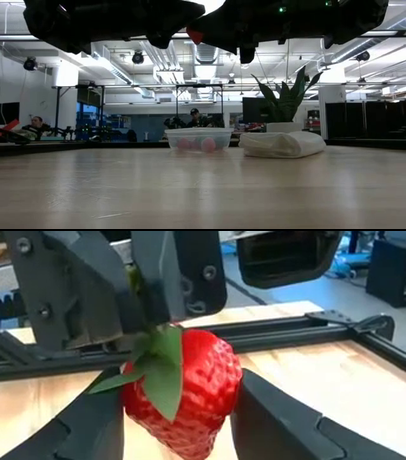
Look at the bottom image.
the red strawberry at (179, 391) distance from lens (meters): 0.086
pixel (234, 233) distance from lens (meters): 0.153
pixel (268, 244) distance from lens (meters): 0.172
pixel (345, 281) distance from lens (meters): 3.981
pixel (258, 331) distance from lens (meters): 0.648
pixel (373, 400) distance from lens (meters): 0.493
